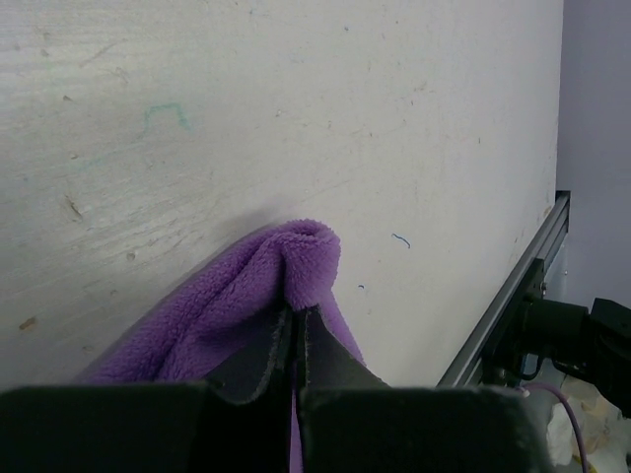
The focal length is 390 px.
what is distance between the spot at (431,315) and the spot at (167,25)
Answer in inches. Around 9.1 in
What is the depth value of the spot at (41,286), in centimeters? Around 9.2 cm
